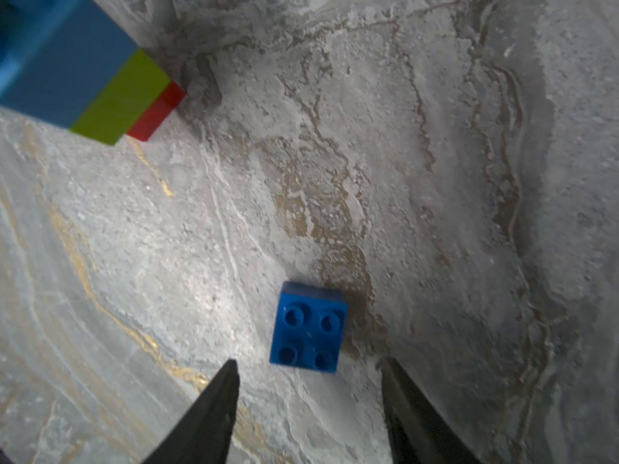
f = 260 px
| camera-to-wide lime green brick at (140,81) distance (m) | 0.09 |
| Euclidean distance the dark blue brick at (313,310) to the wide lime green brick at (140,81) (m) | 0.10 |
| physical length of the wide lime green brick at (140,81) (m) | 0.03 |
